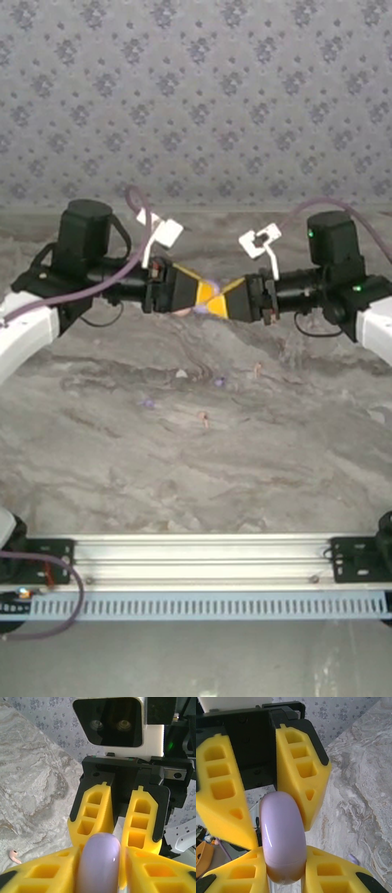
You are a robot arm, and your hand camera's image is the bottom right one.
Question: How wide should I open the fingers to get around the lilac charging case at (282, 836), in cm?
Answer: 1.9 cm wide.

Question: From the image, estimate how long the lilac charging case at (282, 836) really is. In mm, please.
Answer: Estimated 43 mm.

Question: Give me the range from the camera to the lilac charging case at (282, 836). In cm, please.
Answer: It's 6.7 cm away.

